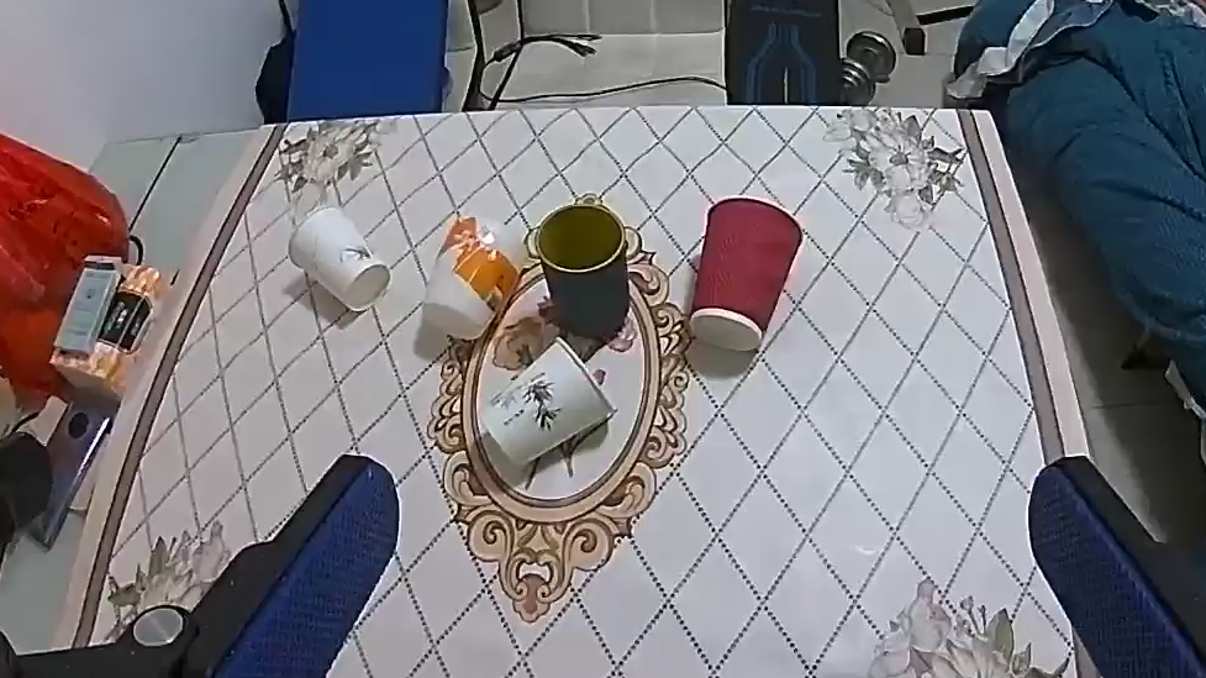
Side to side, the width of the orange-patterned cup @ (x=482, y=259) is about 7.2 centimeters.
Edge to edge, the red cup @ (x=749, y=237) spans 7.3 centimeters.
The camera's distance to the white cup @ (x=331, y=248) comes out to 64.4 centimeters.
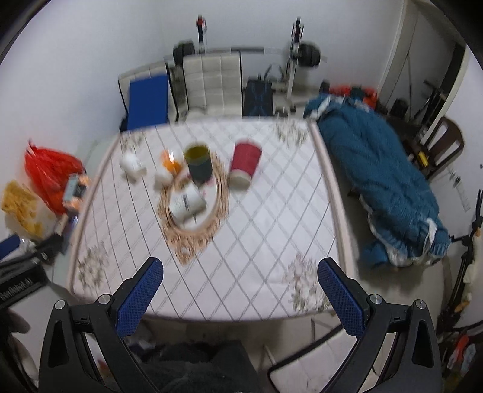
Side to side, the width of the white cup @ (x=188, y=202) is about 9.4 centimeters.
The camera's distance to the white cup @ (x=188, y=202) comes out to 46.3 centimeters.
